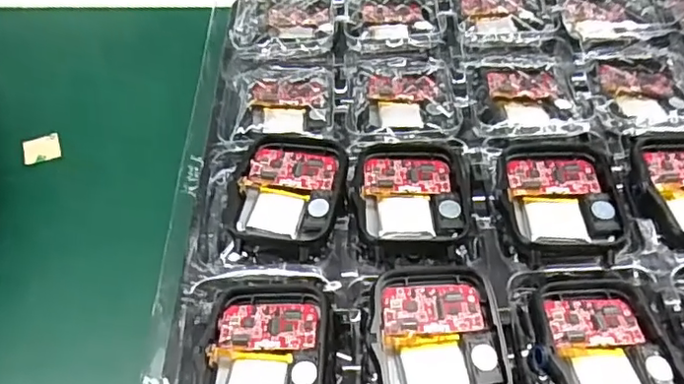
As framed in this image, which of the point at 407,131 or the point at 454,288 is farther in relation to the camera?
the point at 407,131

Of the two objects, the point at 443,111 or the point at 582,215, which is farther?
the point at 443,111

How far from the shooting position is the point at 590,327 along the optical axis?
0.17 meters

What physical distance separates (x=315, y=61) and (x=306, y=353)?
0.457 feet

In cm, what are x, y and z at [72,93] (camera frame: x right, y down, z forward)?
(-13.6, -5.0, 29.1)

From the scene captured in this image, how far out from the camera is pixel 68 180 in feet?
0.87

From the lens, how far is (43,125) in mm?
278

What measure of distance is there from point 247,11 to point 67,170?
0.11 meters

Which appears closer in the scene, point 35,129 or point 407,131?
point 407,131

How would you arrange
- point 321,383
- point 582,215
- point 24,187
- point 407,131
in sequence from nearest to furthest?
point 321,383 < point 582,215 < point 407,131 < point 24,187

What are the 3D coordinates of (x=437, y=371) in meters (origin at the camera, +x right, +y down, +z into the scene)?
(0.027, 0.052, 0.166)

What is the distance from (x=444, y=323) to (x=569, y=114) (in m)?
0.11

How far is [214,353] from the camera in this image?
172mm

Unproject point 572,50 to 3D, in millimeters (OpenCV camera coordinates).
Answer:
(101, -62, 253)

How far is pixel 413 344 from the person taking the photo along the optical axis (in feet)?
0.55

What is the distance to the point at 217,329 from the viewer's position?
176mm

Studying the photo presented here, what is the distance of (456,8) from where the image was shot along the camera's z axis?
27.1 cm

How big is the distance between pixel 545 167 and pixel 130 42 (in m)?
0.23

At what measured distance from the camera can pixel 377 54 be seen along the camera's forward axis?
0.26 m

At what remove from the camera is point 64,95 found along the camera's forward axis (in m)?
0.29

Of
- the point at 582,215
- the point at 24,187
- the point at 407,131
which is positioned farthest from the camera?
the point at 24,187

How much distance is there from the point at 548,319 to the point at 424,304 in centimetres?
3.6
